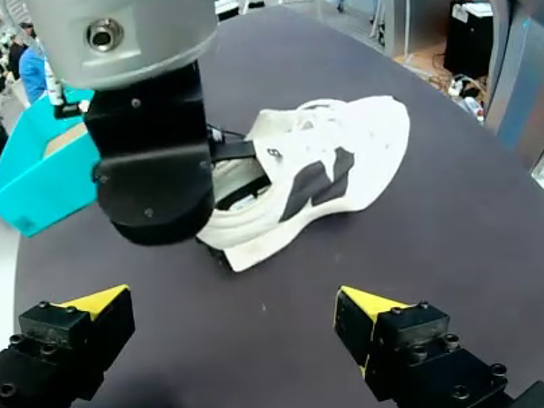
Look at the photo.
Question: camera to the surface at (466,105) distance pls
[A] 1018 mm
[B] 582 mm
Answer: A

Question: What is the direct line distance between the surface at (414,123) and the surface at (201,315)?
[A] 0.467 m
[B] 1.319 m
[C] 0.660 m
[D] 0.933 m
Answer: A

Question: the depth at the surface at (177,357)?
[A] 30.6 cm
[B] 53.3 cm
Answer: A

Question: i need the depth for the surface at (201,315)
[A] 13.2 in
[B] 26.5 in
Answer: A

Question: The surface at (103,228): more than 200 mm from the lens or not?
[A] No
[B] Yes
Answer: B

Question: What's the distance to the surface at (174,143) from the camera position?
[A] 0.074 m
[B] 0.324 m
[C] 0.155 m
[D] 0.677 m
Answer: C

